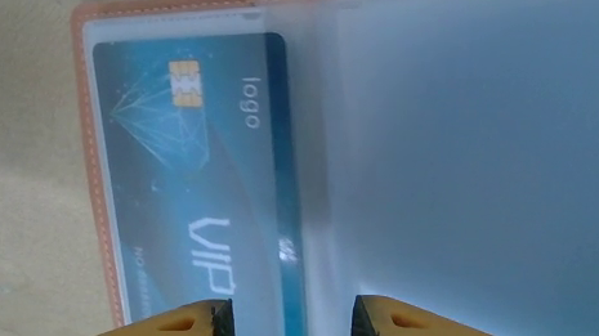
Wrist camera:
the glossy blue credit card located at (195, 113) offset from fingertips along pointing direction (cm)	4.3
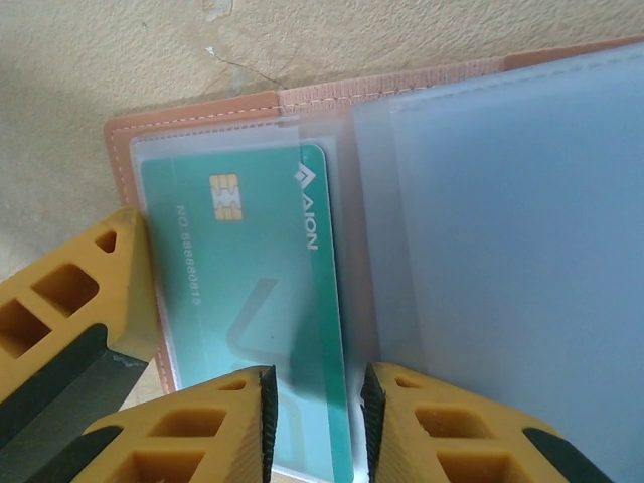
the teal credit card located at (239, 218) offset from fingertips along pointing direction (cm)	1.6
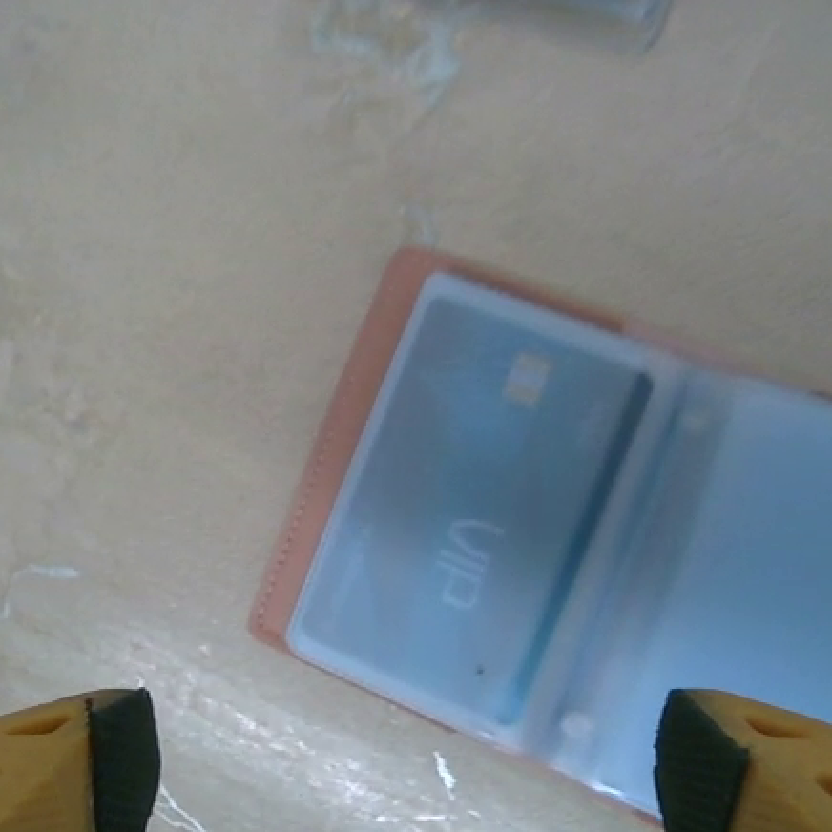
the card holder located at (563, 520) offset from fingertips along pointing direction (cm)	7.6
